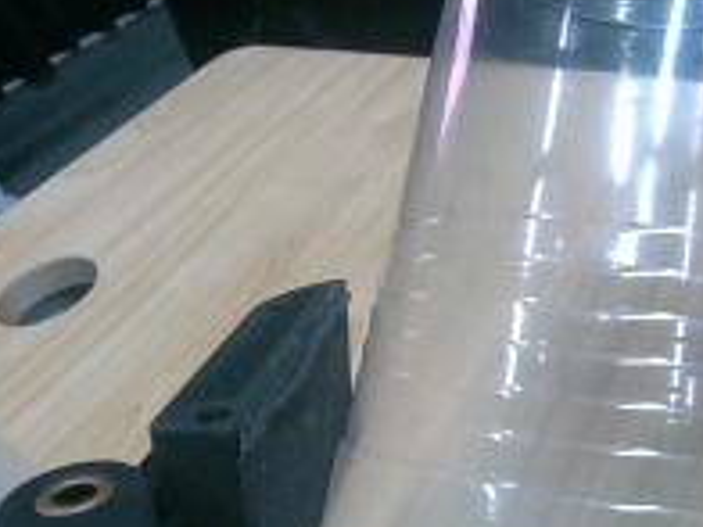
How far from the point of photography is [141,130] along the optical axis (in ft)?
1.733

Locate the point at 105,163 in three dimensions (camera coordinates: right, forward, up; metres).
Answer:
(-0.141, 0.505, 0.058)

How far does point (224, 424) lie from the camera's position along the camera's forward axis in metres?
0.074

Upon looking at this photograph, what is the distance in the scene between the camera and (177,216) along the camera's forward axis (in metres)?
0.436

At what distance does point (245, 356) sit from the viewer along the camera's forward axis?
88mm

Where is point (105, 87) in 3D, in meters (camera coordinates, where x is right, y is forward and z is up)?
(-0.625, 2.251, 0.457)

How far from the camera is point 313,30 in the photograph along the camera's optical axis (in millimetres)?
1496

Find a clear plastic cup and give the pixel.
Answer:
[629,295]

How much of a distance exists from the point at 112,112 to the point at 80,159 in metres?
1.680

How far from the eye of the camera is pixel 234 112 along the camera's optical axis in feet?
1.691

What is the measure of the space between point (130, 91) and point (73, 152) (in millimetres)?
288

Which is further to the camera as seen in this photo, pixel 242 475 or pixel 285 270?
pixel 285 270

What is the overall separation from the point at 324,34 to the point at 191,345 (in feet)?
4.028

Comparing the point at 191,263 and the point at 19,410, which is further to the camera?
the point at 191,263

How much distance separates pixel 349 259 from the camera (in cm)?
36.7

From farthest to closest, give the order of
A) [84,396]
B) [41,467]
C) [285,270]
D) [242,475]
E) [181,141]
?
[181,141] > [285,270] > [84,396] > [41,467] > [242,475]

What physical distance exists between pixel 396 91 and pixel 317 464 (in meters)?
0.420

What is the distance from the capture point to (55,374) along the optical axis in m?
0.360
